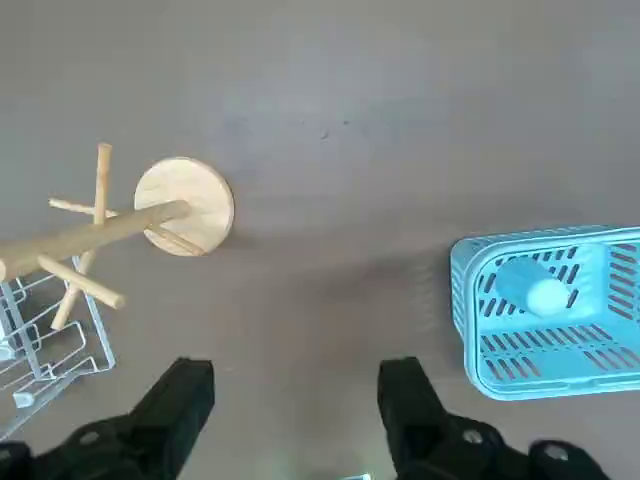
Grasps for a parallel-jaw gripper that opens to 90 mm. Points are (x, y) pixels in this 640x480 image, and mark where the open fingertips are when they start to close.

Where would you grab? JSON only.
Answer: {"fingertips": [[516, 314], [555, 266]]}

